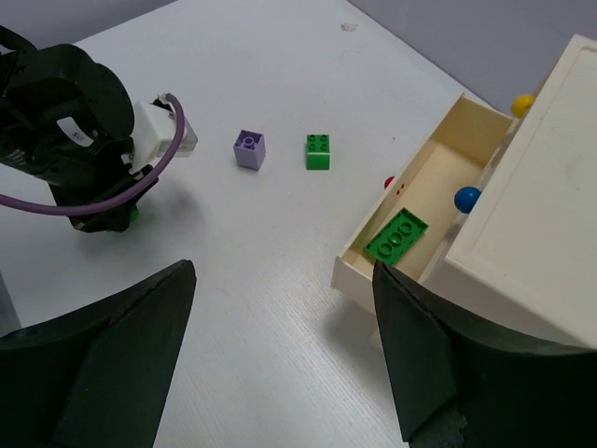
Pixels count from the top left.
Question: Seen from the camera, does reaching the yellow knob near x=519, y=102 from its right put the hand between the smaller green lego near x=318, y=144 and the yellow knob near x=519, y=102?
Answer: No.

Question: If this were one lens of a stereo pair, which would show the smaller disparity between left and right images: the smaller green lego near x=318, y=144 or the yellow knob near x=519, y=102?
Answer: The smaller green lego.

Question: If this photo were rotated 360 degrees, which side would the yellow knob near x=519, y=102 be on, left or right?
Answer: Right.

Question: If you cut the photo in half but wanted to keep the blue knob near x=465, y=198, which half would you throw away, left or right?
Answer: Left.

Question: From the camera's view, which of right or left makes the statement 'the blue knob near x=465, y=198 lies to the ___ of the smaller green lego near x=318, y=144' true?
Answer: Right.

